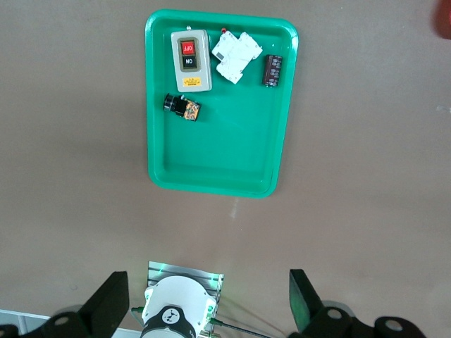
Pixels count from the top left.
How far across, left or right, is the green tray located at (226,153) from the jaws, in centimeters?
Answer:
right: 0.7
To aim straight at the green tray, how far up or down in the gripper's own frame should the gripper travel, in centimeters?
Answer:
up: 6.6
